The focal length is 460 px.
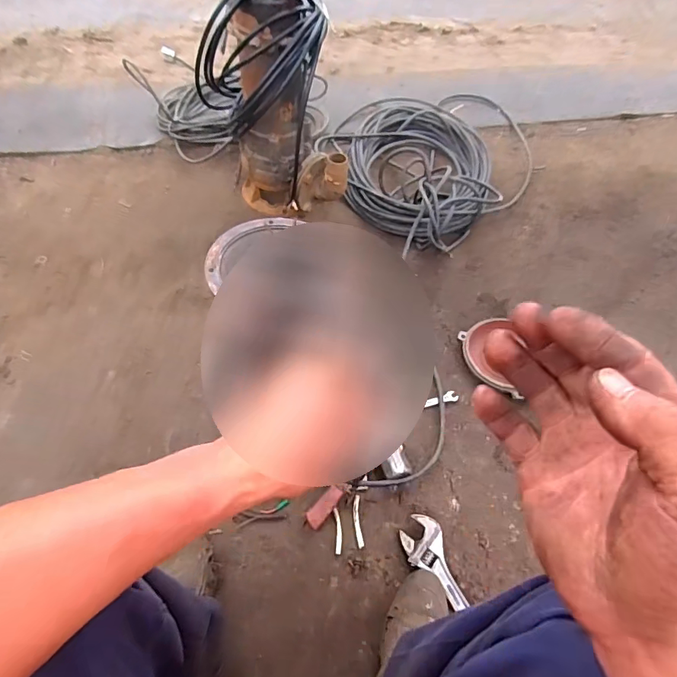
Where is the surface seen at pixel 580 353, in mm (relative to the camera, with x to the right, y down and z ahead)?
(114, 8, 218)

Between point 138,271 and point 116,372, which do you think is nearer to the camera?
point 116,372

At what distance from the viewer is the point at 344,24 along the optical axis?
1761mm

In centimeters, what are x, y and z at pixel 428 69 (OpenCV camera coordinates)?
(31.6, -94.1, 167.2)

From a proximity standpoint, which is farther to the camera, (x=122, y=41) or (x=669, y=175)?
(x=122, y=41)

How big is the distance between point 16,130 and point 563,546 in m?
1.57

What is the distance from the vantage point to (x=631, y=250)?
1.20 m

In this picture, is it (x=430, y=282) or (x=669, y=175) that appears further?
(x=669, y=175)

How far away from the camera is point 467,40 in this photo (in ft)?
5.86

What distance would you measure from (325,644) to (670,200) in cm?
144.8

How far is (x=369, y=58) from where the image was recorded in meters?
1.66

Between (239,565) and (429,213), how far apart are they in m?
0.81

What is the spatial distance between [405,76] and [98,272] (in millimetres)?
1169

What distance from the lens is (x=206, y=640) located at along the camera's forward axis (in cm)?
52.7

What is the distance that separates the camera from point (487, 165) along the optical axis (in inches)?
49.78

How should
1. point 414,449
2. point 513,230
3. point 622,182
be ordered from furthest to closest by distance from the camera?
point 622,182
point 513,230
point 414,449

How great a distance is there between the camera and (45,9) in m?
1.69

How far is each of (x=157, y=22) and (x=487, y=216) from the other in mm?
1353

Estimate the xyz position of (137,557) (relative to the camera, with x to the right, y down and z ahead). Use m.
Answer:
(-0.113, 0.124, 0.252)

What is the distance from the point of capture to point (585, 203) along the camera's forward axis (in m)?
1.29

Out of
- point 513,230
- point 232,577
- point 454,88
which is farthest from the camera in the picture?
point 454,88

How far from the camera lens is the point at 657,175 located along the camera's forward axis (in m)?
1.38

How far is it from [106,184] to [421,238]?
2.709ft
